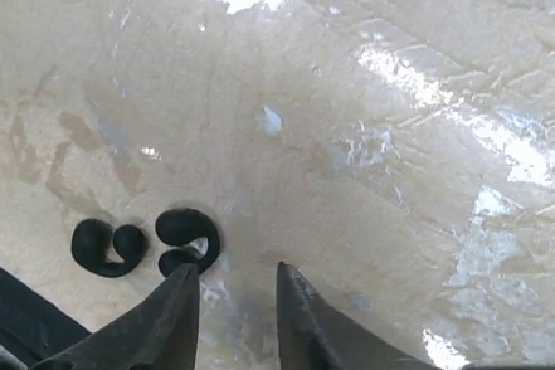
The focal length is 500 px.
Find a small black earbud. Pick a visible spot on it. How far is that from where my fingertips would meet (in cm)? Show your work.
Where the fingertips would meet: pixel (235, 275), depth ≈ 14.9 cm
Small black earbud: pixel (92, 235), depth ≈ 18.0 cm
Ahead = object depth - fingertip depth = 18.0 - 14.9 = 3.1 cm
Right of the fingertips ≈ -5.2 cm
Down from the fingertips ≈ -1.0 cm
Straight-line distance = sqrt(ahead^2 + right^2 + down^2) = sqrt(3.1^2 + (-5.2)^2 + (-1.0)^2) = 6.1 cm
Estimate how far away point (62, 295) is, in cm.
19.8
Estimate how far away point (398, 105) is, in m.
0.162
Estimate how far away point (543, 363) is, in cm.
16.3
